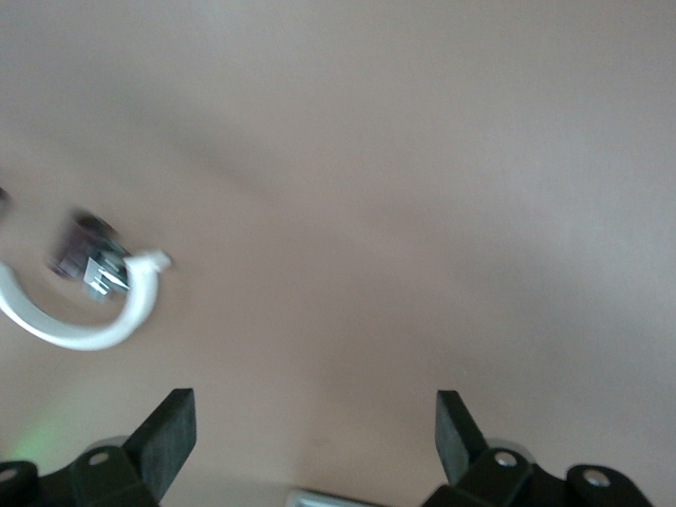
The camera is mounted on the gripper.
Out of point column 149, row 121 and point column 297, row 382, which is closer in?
point column 149, row 121
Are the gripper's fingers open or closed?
The fingers are open, with a wide gap between them.
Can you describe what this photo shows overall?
The photo looks onto a plain, pale beige-grey surface with soft shadows, and two black gripper fingers come in from the bottom. On the left is a curved white piece beside a blurry dark and shiny metallic object. Part of a light-coloured edge shows at the bottom, and there is a faint green glow in the lower left.
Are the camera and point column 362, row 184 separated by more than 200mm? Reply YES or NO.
YES
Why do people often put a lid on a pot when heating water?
A lid keeps the heat in, so the water boils sooner.
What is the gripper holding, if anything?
Nothing between its fingers
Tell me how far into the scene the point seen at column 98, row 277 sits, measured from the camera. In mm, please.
roughly 390mm
